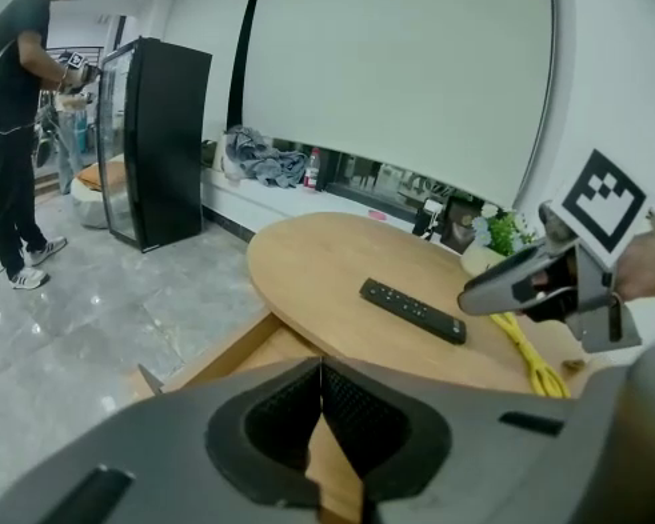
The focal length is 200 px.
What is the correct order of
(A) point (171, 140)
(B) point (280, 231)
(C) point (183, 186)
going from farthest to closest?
(C) point (183, 186) → (A) point (171, 140) → (B) point (280, 231)

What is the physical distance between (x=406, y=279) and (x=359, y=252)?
103mm

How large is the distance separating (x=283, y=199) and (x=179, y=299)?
65.4cm

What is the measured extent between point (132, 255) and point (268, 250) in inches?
41.66

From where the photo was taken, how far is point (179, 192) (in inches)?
35.66

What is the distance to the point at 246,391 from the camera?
67 millimetres

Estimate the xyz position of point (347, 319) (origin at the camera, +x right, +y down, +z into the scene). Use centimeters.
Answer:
(2.4, 6.8, 23.5)

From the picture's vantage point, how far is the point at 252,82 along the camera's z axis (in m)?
1.033

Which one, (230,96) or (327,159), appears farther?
(230,96)

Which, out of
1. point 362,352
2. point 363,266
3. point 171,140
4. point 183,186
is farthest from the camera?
point 183,186

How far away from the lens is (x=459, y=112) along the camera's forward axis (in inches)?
22.74

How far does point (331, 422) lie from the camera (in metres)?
0.095

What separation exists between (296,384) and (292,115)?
1278mm

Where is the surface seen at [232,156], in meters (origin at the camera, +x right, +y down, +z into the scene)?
(-0.490, -0.551, 0.908)

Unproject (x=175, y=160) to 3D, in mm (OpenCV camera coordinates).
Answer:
(-773, -519, 801)

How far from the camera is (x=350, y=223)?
0.533m

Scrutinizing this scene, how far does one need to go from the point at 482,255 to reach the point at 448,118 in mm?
579

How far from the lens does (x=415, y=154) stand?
728mm

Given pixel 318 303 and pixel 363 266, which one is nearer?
pixel 318 303

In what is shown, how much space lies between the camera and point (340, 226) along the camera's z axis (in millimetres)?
501

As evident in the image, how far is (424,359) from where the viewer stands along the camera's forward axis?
8.04 inches

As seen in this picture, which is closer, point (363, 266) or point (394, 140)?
point (363, 266)

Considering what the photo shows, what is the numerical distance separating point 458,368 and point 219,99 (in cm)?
187.7
